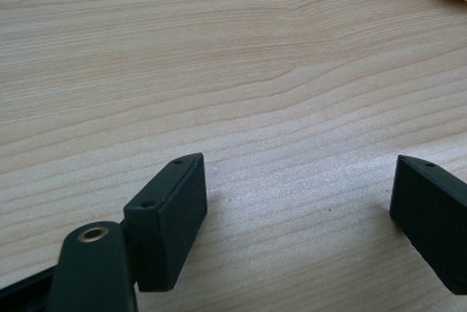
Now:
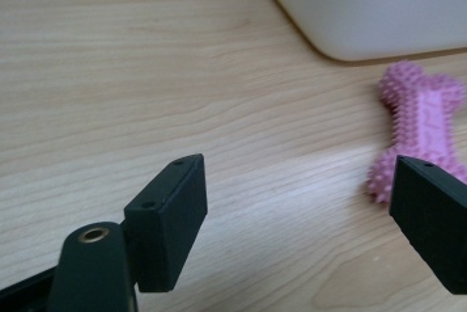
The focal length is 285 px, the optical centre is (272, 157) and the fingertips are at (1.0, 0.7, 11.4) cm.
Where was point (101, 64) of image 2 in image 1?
[164, 22]
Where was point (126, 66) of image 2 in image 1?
[192, 23]
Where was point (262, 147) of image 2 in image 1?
[368, 129]
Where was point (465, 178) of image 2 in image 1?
out of view
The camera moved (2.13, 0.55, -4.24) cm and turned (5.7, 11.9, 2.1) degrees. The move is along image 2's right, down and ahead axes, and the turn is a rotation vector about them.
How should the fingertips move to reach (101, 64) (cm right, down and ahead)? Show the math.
In image 1: (164, 22)
Lens distortion: small
Corrected for the turn = (164, 22) rotated by (-5.7, -11.9, -2.1) degrees = (91, 48)
Shift in y = 48 − 64 = -16 px
Pixels from centre = 48 − 157 = -109 px
Depth = (focal length × move down − pixels from centre × move ahead) / shift = (285 × 0.55 − (-109) × (-4.24)) / (-16) = (156.75 − 462.16) / (-16) = -305.41 / (-16) = 19.1 cm
Right of the camera ≈ -11.6 cm
Down from the camera ≈ -6.3 cm
From the fingertips = (right, down, depth) − fingertips = (-11.6, -6.3, 19.1) − (1.0, 0.7, 11.4) = (-12.6, -7.0, 7.7) cm
If I closed now, would that point be between the fingertips? no
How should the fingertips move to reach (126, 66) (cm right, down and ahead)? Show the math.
In image 1: (192, 23)
Lens distortion: small
Corrected for the turn = (192, 23) rotated by (-5.7, -11.9, -2.1) degrees = (123, 51)
Shift in y = 51 − 66 = -15 px
Pixels from centre = 51 − 157 = -106 px
Depth = (focal length × move down − pixels from centre × move ahead) / shift = (285 × 0.55 − (-106) × (-4.24)) / (-15) = (156.75 − 449.44) / (-15) = -292.69 / (-15) = 19.5 cm
Right of the camera = (x − centre x) × depth / focal length = (126 − 272) × 19.5 / 285 = -10.0 cm
Down from the camera = (y − centre y) × depth / focal length = (66 − 157) × 19.5 / 285 = -6.2 cm
From the fingertips = (right, down, depth) − fingertips = (-10.0, -6.2, 19.5) − (1.0, 0.7, 11.4) = (-11.0, -6.9, 8.1) cm
If I closed now, would that point be between the fingertips? no
